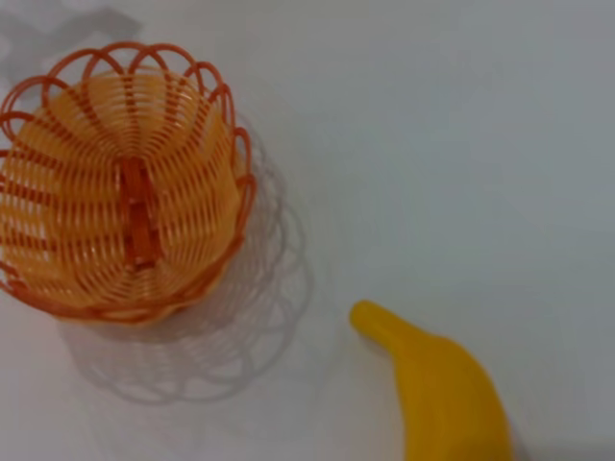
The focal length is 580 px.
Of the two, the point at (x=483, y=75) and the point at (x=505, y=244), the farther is the point at (x=483, y=75).
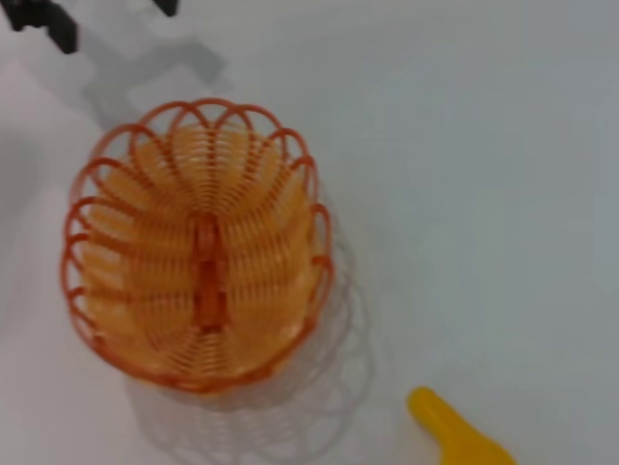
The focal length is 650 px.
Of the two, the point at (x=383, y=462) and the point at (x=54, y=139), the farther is the point at (x=54, y=139).
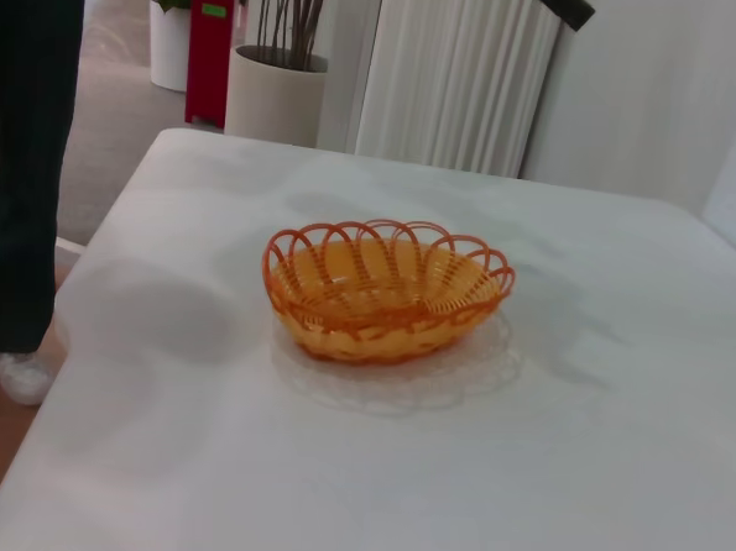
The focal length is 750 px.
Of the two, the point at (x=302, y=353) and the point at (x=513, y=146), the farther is the point at (x=513, y=146).
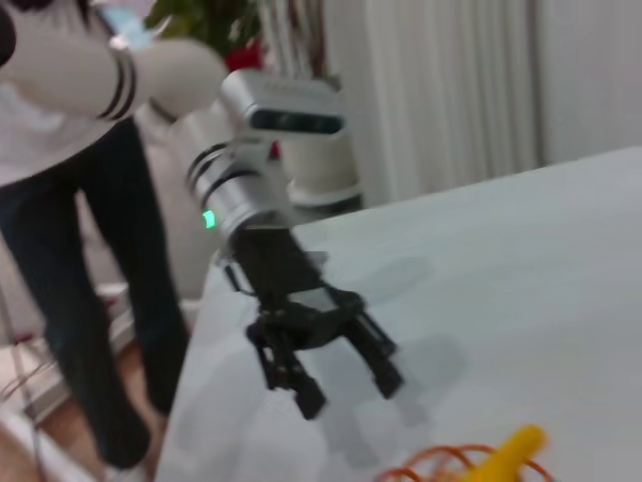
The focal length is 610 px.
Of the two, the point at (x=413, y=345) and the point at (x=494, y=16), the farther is the point at (x=494, y=16).
